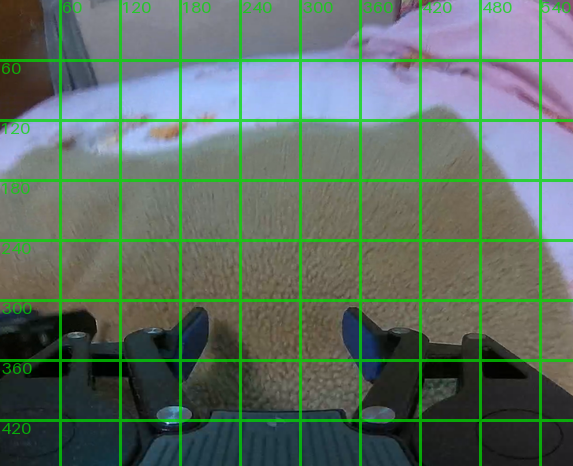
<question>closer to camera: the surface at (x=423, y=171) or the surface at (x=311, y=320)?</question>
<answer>surface at (x=311, y=320)</answer>
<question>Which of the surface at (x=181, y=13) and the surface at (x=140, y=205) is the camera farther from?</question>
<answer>surface at (x=181, y=13)</answer>
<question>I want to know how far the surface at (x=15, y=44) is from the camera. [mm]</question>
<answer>1361</answer>
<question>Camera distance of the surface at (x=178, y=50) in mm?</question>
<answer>1499</answer>
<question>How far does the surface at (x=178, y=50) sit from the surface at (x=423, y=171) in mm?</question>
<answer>1665</answer>
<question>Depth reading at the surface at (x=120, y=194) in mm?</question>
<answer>249</answer>
